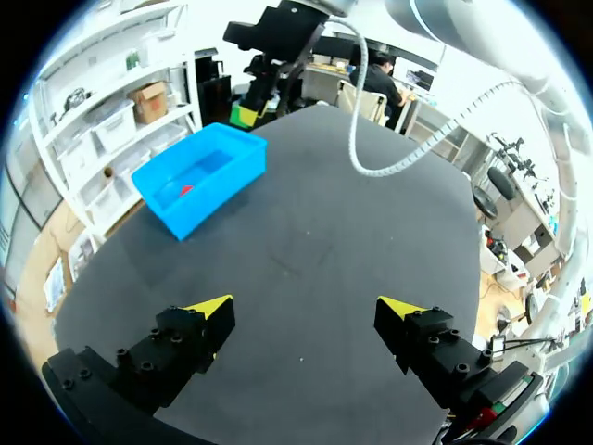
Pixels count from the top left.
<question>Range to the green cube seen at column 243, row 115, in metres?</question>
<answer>0.203</answer>
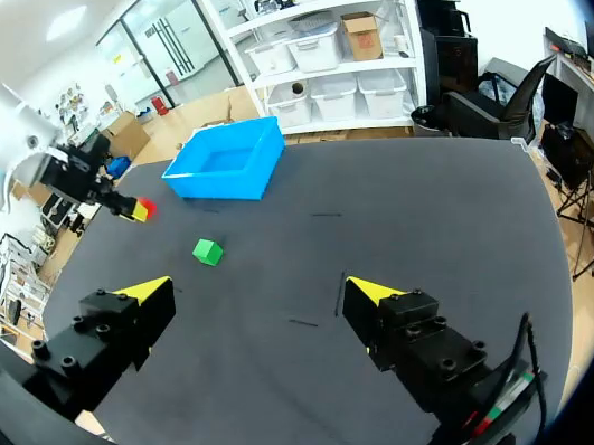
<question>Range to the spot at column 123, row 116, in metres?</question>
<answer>2.493</answer>
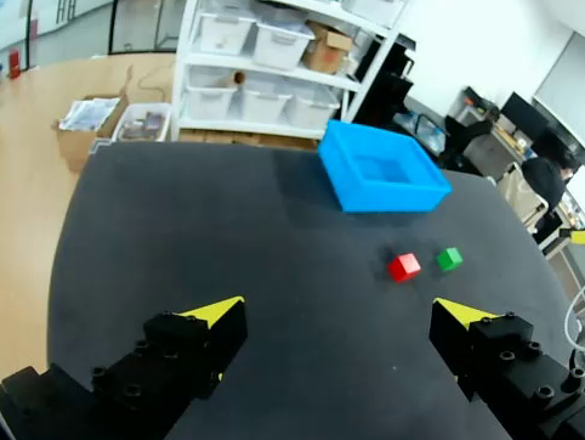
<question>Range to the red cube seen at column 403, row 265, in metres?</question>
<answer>0.328</answer>
